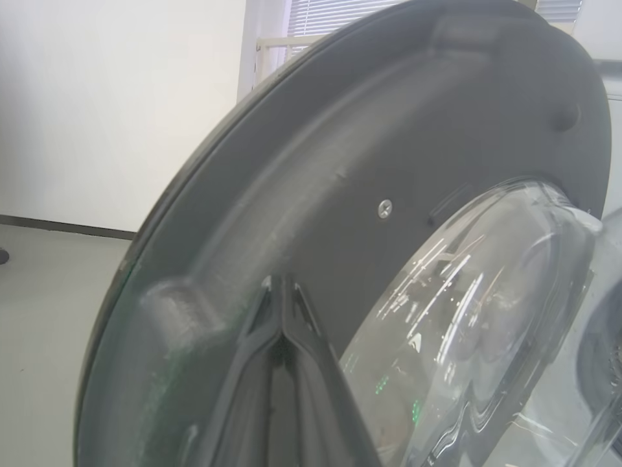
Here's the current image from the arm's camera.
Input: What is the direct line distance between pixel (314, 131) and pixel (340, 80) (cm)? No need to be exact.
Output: 2 centimeters
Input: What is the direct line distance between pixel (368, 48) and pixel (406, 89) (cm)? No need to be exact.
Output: 2 centimeters
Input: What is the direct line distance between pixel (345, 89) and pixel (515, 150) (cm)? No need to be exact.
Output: 9 centimeters
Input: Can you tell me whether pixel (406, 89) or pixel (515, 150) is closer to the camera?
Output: pixel (406, 89)
